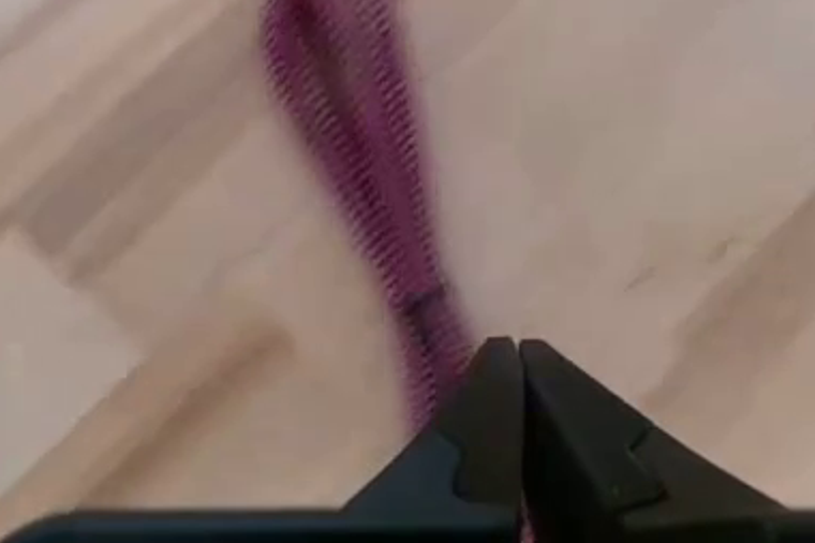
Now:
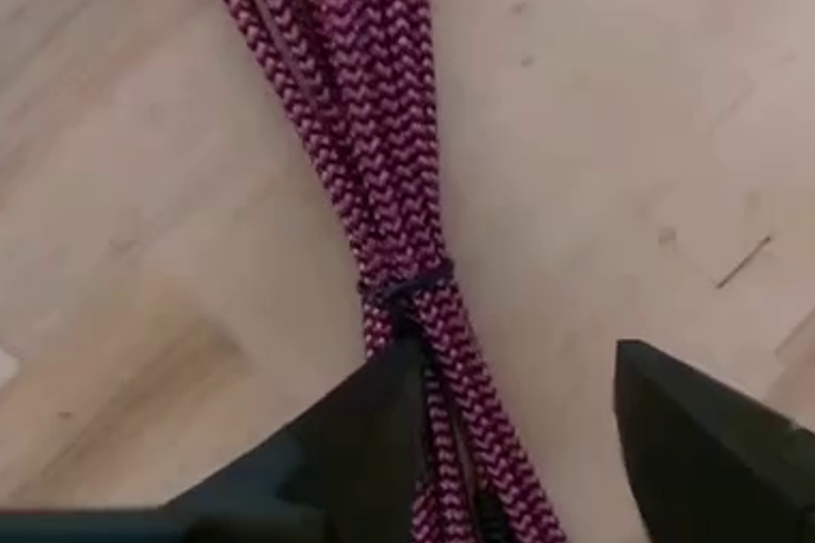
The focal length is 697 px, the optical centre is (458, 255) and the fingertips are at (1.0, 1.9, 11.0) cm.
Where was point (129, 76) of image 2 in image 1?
[221, 160]
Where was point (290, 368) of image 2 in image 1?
[330, 361]
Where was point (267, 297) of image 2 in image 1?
[314, 311]
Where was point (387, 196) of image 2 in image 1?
[400, 237]
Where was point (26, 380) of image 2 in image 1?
[148, 368]
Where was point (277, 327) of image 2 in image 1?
[321, 332]
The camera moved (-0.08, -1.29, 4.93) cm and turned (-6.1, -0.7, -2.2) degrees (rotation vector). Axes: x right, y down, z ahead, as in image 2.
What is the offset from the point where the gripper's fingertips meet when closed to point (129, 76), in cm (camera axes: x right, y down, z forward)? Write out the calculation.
Match in image 1: (221, 160)
Lens distortion: small
Without the rotation = (221, 160) rotated by (6.1, 0.7, 2.2) degrees = (231, 74)
Shift in x = 231 − 129 = 102 px
Pixels from centre = 231 − 458 = -227 px
Depth = (focal length × move right − pixels from centre × move ahead) / shift = (697 × (-0.08) − (-227) × 4.93) / 102 = (-55.76 − (-1119.11)) / 102 = 1063.35 / 102 = 10.4 cm
Right of the camera = (x − centre x) × depth / focal length = (129 − 458) × 10.4 / 697 = -4.9 cm
Down from the camera = (y − centre y) × depth / focal length = (76 − 255) × 10.4 / 697 = -2.7 cm
Offset = (right, down, depth) − fingertips = (-4.9, -2.7, 10.4) − (1.0, 1.9, 11.0) = (-5.9, -4.6, -0.6) cm
Is that point where the fingertips would close? no
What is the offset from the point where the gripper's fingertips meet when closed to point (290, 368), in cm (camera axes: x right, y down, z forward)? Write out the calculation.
Match in image 1: (330, 361)
Lens distortion: small
Without the rotation = (330, 361) rotated by (6.1, 0.7, 2.2) degrees = (338, 281)
Shift in y = 281 − 368 = -87 px
Pixels from centre = 281 − 255 = 26 px
Depth = (focal length × move down − pixels from centre × move ahead) / shift = (697 × (-1.29) − 26 × 4.93) / (-87) = (-899.13 − 128.18) / (-87) = -1027.31 / (-87) = 11.8 cm
Right of the camera = (x − centre x) × depth / focal length = (290 − 458) × 11.8 / 697 = -2.8 cm
Down from the camera = (y − centre y) × depth / focal length = (368 − 255) × 11.8 / 697 = 1.9 cm
Offset = (right, down, depth) − fingertips = (-2.8, 1.9, 11.8) − (1.0, 1.9, 11.0) = (-3.8, 0.0, 0.8) cm
Is that point where the fingertips would close? maybe
